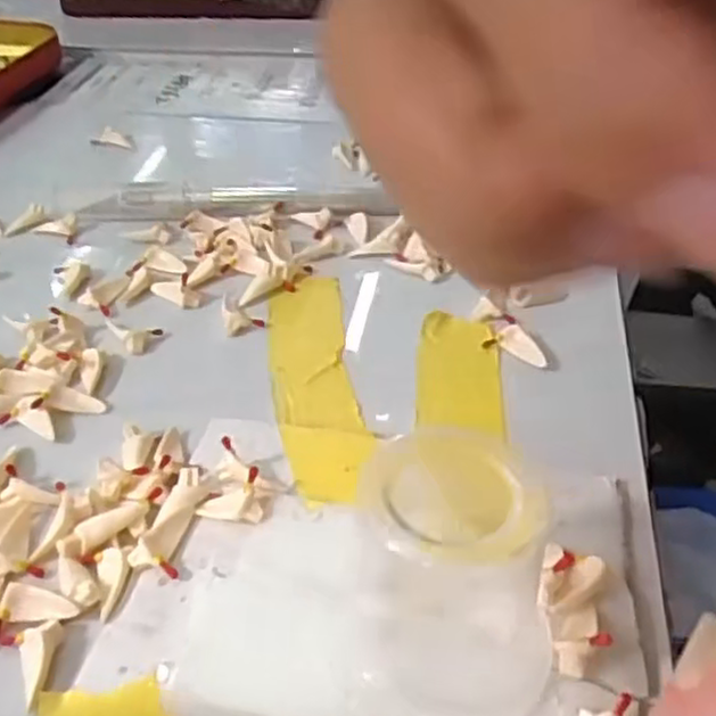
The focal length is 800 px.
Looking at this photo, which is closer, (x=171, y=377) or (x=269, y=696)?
(x=269, y=696)

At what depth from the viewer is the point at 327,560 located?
14.9cm

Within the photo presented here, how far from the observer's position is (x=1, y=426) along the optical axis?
0.602 ft

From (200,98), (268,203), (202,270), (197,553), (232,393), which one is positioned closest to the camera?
(197,553)

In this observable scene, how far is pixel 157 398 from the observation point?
194 millimetres

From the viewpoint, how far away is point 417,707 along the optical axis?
0.419ft

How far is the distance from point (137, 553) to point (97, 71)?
0.287 metres

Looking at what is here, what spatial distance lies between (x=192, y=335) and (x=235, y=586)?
0.086m

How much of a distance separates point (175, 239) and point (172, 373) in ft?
0.206

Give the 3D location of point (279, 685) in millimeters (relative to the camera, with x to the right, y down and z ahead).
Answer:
(-13, 53, 131)

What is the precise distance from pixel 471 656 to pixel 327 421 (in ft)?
0.211

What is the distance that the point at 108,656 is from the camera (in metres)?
0.137

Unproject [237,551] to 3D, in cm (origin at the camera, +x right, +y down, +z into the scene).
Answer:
(-2.3, 3.7, 15.3)

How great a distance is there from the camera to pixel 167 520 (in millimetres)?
157

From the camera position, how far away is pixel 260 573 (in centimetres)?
14.9

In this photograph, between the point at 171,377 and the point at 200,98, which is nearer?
the point at 171,377

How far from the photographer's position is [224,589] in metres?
0.146

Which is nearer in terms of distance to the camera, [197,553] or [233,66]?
[197,553]

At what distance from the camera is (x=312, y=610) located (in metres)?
0.142

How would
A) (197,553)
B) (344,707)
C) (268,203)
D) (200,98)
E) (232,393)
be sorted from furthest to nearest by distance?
(200,98) → (268,203) → (232,393) → (197,553) → (344,707)

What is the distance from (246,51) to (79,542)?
0.951ft

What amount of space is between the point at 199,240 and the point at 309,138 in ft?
0.311

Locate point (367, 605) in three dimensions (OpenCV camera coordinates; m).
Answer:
(0.001, 0.043, 0.142)
